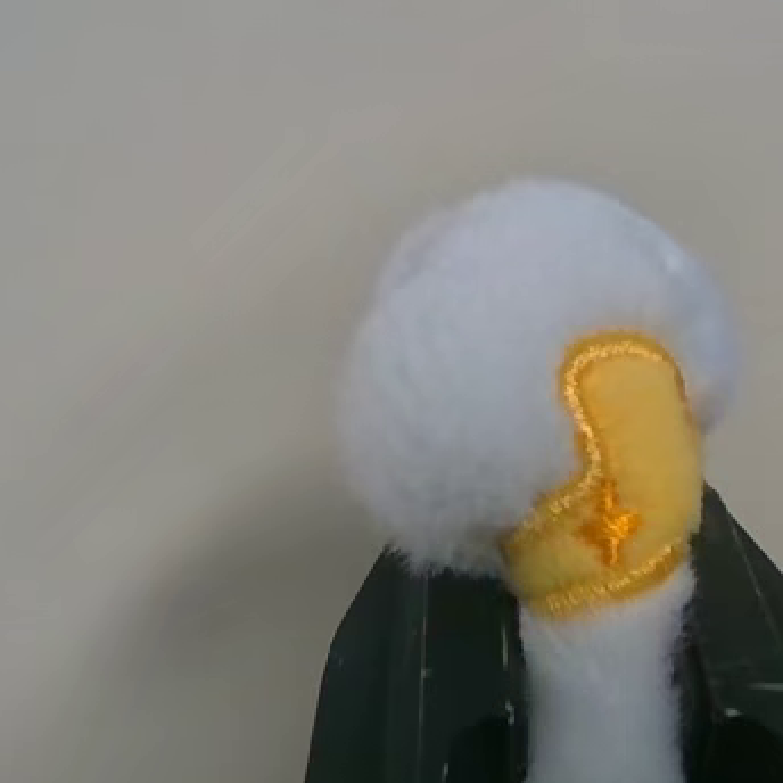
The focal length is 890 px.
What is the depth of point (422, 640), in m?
0.066
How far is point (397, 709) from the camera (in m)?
0.062
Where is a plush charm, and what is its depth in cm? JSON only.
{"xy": [542, 365], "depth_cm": 6.7}
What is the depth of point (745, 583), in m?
0.070
